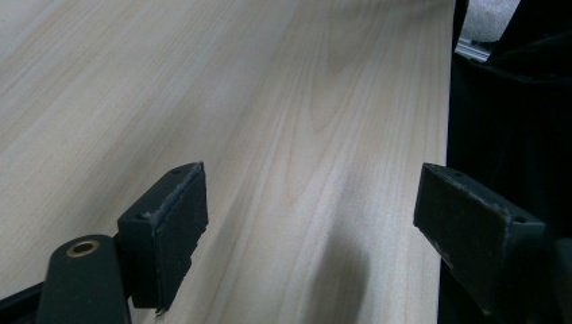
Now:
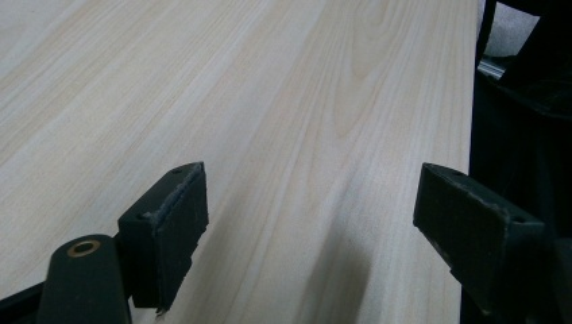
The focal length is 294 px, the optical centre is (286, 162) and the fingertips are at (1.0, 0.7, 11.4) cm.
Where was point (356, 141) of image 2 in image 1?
[334, 134]
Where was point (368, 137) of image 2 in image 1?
[346, 130]
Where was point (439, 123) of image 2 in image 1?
[416, 113]
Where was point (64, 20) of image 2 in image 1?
[36, 28]
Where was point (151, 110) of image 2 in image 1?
[127, 114]
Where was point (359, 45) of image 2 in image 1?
[335, 38]
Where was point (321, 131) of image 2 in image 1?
[299, 127]
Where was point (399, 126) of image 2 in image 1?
[377, 117]
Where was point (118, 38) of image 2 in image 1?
[91, 44]
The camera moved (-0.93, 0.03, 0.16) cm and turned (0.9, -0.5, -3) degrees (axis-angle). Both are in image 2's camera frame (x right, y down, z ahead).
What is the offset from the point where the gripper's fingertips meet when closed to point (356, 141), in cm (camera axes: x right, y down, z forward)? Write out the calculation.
In image 1: (334, 134)
Lens distortion: small
Without the rotation = (334, 134) rotated by (-0.9, 0.5, 3) degrees = (338, 141)
Disparity in x = 338 - 356 = -18 px
Pixels from centre = 338 - 286 = 52 px
Depth = (focal length · move right - pixels from centre · move ahead) / disparity = (294 · (-0.93) - 52 · 0.16) / (-18) = (-273.42 - 8.32) / (-18) = -281.74 / (-18) = 15.7 cm
Right of the camera = (x - centre x) · depth / focal length = (356 - 286) · 15.7 / 294 = 3.7 cm
Down from the camera = (y - centre y) · depth / focal length = (141 - 162) · 15.7 / 294 = -1.1 cm
From the fingertips = (right, down, depth) - fingertips = (3.7, -1.1, 15.7) - (1.0, 0.7, 11.4) = (2.7, -1.8, 4.3) cm
Would closing now pinch that exact spot? no
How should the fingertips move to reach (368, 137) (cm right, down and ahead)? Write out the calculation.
In image 1: (346, 130)
Lens distortion: small
Without the rotation = (346, 130) rotated by (-0.9, 0.5, 3) degrees = (350, 138)
Disparity in x = 350 - 368 = -18 px
Pixels from centre = 350 - 286 = 64 px
Depth = (focal length · move right - pixels from centre · move ahead) / disparity = (294 · (-0.93) - 64 · 0.16) / (-18) = (-273.42 - 10.24) / (-18) = -283.66 / (-18) = 15.8 cm
Right of the camera = (x - centre x) · depth / focal length = (368 - 286) · 15.8 / 294 = 4.4 cm
Down from the camera = (y - centre y) · depth / focal length = (137 - 162) · 15.8 / 294 = -1.3 cm
From the fingertips = (right, down, depth) - fingertips = (4.4, -1.3, 15.8) - (1.0, 0.7, 11.4) = (3.4, -2.0, 4.4) cm
Would closing now pinch that exact spot? no
